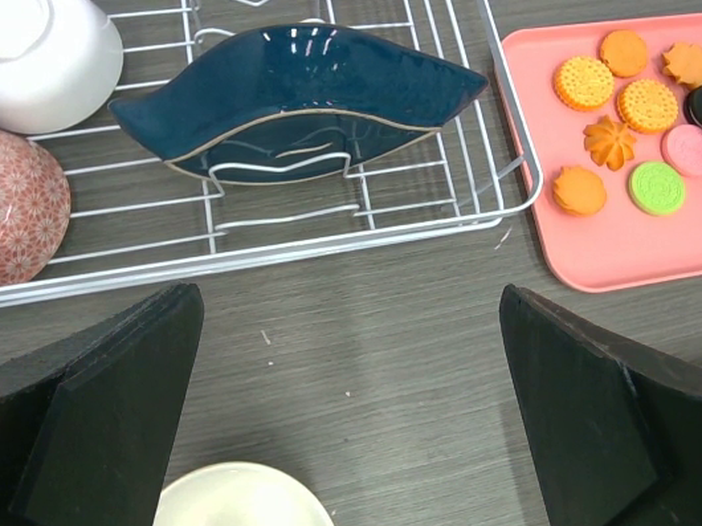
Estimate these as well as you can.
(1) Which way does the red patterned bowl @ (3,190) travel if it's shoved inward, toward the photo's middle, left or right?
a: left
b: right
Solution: b: right
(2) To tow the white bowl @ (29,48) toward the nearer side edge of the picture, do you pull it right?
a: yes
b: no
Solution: b: no
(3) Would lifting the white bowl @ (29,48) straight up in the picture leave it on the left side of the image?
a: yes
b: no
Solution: a: yes
